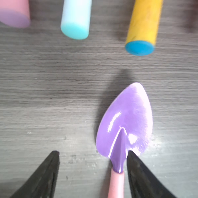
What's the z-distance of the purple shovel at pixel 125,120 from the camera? Depth: 0.136 metres.
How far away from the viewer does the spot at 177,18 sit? Roughly 0.131 metres.
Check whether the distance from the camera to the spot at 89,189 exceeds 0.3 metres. no
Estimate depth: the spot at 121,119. Approximately 0.135 metres.
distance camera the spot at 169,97 Approximately 0.152 metres.
